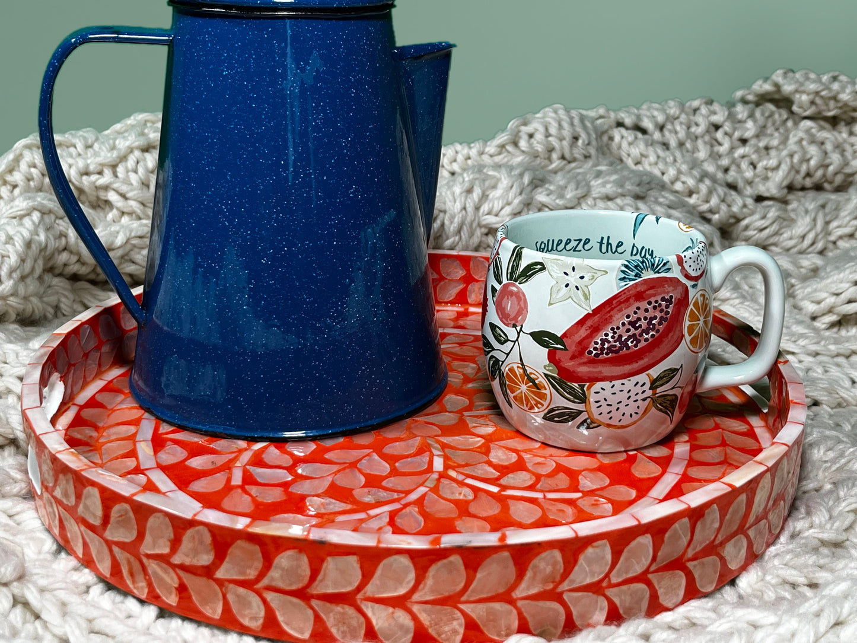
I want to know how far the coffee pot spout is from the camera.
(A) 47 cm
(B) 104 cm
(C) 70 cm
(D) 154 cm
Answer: (C)
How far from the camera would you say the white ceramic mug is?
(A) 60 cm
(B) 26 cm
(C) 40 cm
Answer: (A)
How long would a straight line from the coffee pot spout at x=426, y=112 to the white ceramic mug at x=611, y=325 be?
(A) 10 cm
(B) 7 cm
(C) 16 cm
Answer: (C)
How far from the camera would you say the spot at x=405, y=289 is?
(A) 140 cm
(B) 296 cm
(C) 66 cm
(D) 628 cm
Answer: (C)
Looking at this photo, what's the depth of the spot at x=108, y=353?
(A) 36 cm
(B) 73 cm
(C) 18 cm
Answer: (B)
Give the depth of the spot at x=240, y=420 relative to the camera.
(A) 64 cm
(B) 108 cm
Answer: (A)
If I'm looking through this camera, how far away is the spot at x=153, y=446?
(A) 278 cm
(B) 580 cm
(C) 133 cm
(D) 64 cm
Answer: (D)
